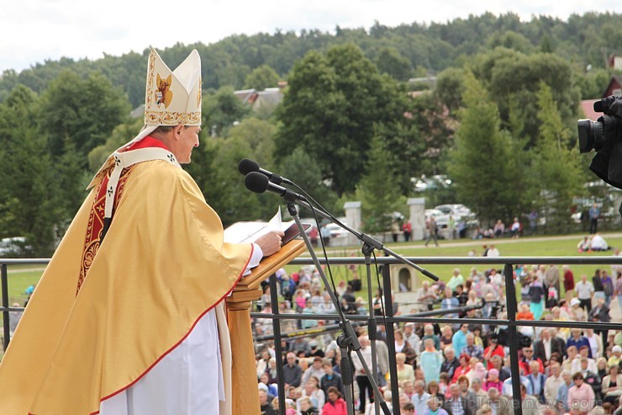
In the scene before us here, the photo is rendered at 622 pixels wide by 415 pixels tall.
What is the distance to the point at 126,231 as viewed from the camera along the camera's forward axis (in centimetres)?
376

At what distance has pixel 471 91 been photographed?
56.4 meters

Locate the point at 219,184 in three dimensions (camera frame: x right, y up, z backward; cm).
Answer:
(-522, 130, -5191)

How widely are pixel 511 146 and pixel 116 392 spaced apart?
48.5 metres

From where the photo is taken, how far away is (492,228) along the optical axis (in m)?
50.1

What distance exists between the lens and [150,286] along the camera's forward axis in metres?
3.74

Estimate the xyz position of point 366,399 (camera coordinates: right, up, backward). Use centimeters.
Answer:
(73, -254, -1202)

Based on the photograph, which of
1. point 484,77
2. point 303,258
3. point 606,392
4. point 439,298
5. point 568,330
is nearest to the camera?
point 303,258

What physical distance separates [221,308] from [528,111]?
5423 centimetres

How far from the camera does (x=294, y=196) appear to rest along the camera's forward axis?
145 inches

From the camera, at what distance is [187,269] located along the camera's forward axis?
373cm

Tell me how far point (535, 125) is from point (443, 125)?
31.8ft

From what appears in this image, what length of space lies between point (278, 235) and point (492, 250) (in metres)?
25.6

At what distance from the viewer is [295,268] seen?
35344mm

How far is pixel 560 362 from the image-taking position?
10602 mm

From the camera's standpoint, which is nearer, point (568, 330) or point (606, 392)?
point (606, 392)

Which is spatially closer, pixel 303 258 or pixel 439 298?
pixel 303 258

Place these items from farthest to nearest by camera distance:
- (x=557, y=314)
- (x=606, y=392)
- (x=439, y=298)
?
1. (x=439, y=298)
2. (x=557, y=314)
3. (x=606, y=392)

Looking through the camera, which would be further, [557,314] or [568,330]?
[557,314]

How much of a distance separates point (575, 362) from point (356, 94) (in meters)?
53.7

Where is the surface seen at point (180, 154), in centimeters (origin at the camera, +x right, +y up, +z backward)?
(-59, 24, -410)

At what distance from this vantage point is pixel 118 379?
370 centimetres

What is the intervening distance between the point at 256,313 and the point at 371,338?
4.66 feet
